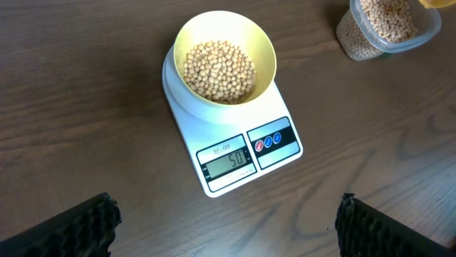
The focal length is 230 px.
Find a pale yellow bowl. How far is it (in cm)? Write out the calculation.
Pixel: (217, 25)
Opposite edges: (199, 14), (249, 101)
Apparent span = sqrt((249 - 199)^2 + (101 - 14)^2) = 100 px
True span: about 11.6 cm
Depth = focal length * true span / apparent span = 230 * 11.6 / 100 = 26.7 cm
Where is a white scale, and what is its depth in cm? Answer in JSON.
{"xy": [243, 143], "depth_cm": 30.7}
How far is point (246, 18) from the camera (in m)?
0.277
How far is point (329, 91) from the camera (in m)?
0.386
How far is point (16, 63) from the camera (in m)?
0.287
